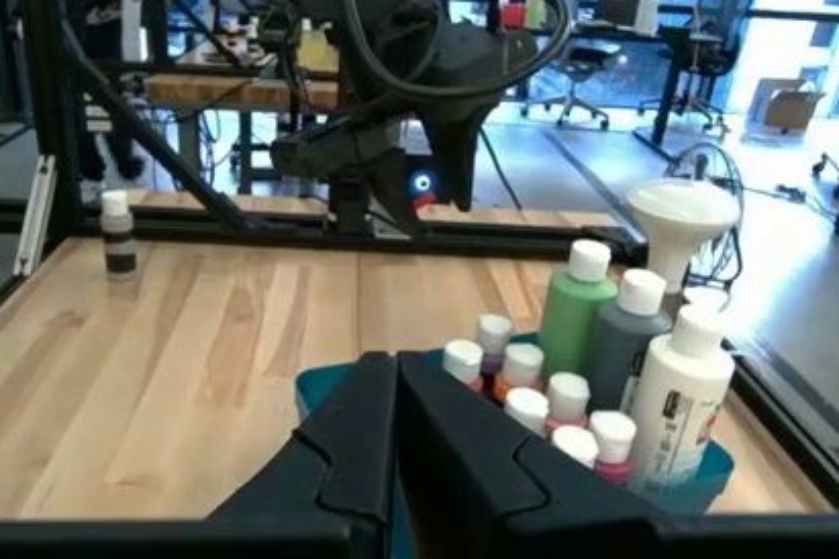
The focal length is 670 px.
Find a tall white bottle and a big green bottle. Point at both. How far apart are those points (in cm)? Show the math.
Tall white bottle: pixel (688, 368), depth ≈ 39.4 cm
Big green bottle: pixel (580, 290), depth ≈ 47.7 cm
Offset in the image plane ≈ 5.7 cm
Depth offset = 47.7 - 39.4 = 8.3 cm
Total distance = √(offset in the image plane² + depth offset²) = √(5.7² + 8.3²) = 10.1 cm
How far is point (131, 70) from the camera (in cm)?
177.0
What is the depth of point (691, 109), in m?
4.472
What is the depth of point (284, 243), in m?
0.849
